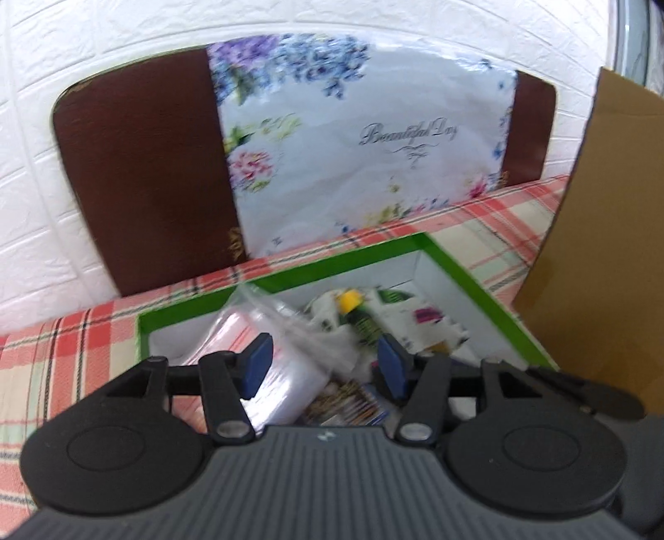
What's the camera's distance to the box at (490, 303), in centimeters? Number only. 23.6
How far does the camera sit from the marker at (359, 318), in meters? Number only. 0.215
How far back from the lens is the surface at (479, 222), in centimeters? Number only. 42.6
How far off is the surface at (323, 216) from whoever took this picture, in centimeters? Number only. 38.7
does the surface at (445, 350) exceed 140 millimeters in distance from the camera Yep.
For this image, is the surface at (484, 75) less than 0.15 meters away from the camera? Nope.
